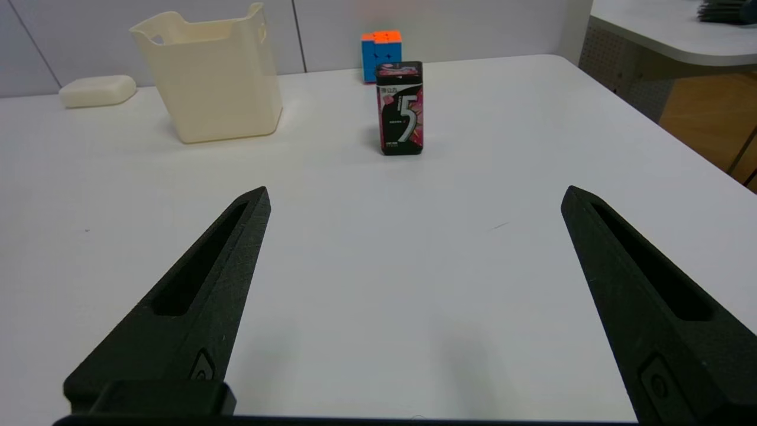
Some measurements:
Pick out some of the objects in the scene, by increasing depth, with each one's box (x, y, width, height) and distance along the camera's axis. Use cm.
black gum box: [376, 62, 47, 93], 33.7 cm
beige plastic basket: [130, 3, 152, 140], 39.1 cm
blue orange puzzle cube: [361, 30, 41, 53], 51.8 cm
white soap bar: [59, 75, 77, 33], 54.7 cm

